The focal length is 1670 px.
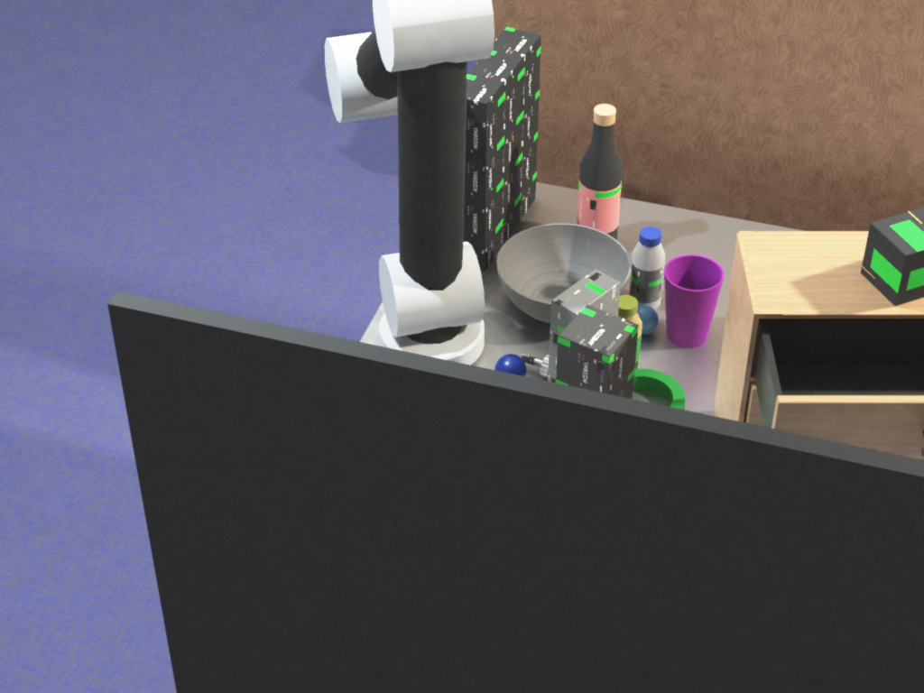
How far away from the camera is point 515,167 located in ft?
7.88

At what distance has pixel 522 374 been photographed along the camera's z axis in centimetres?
218.8

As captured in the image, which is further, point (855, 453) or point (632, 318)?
point (632, 318)

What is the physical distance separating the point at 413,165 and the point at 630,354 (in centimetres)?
34.9

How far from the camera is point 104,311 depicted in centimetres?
366.8

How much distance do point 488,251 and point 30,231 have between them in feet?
6.03

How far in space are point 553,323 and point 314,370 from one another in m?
0.64

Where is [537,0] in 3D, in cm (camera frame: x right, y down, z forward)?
(11.4, -52.3, 252.2)

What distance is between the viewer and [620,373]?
2016 mm

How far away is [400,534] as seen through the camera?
63.45 inches

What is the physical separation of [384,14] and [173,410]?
1.826 ft

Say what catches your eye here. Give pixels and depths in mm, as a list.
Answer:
- box [501,142]: 2312 mm
- bowl [557,263]: 2379 mm

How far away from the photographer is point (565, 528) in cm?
153.4

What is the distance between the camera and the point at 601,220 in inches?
93.85

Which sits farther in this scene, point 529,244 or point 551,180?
point 551,180

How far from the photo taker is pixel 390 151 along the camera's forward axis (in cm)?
414.8

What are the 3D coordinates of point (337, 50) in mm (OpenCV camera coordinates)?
(-157, -371, 2096)

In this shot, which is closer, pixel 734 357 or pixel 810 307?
pixel 810 307
